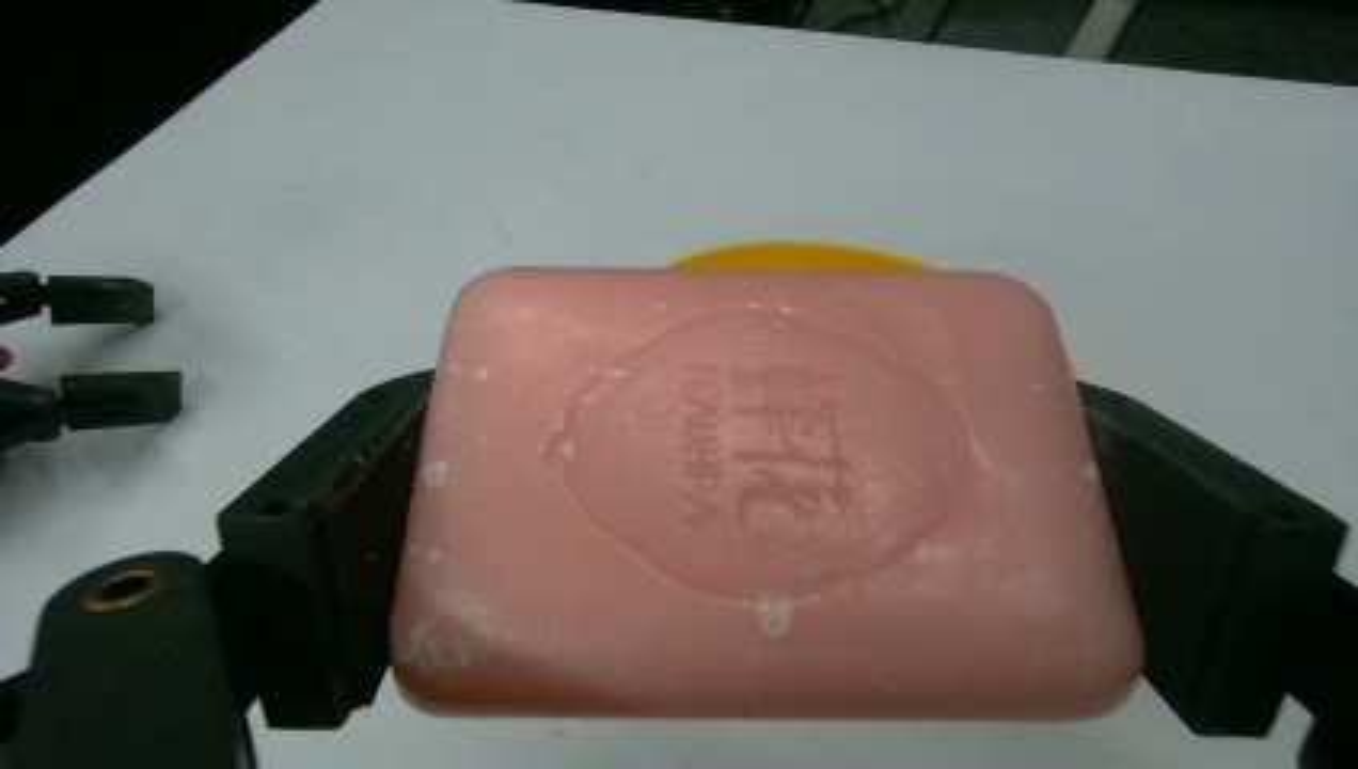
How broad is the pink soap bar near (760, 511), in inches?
Looks like 1.9 inches.
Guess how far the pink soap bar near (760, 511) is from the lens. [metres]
The depth is 0.071 metres.
